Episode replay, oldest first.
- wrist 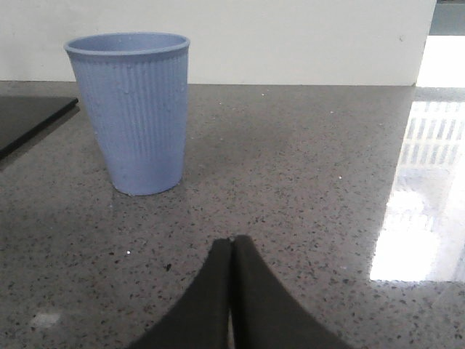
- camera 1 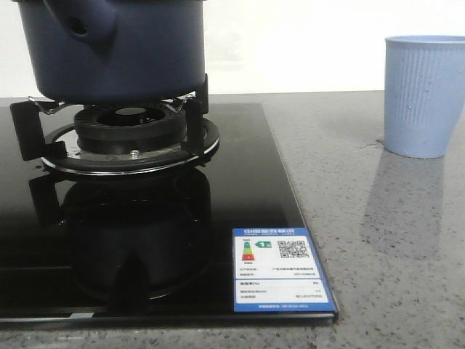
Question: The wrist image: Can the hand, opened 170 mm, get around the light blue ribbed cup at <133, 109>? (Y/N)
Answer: Y

